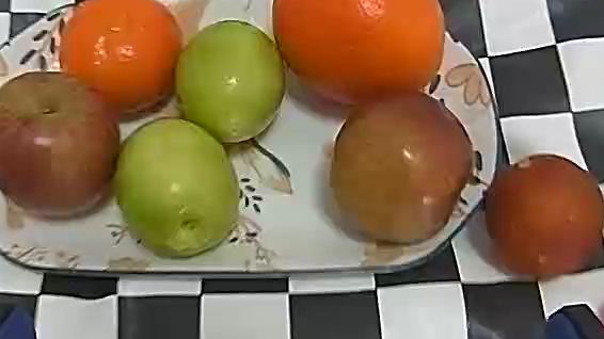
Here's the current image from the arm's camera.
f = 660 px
Input: To make the red-green apple located at (50, 155) bump the dark reddish-brown round fruit located at (544, 215) by a sideways shove, should the shove go leftward or rightward, as the camera sees it?
Options: rightward | leftward
Output: rightward
Input: If this photo were flipped horizontally, left to right, would the large orange located at (359, 19) be on the right or left side of the dark reddish-brown round fruit located at (544, 215)?
Options: left | right
Output: right
Input: From the camera's view, the space between the reddish-brown apple located at (399, 166) and the green fruit located at (229, 80) lies on which side of the green fruit located at (229, 80), left or right?
Options: right | left
Output: right
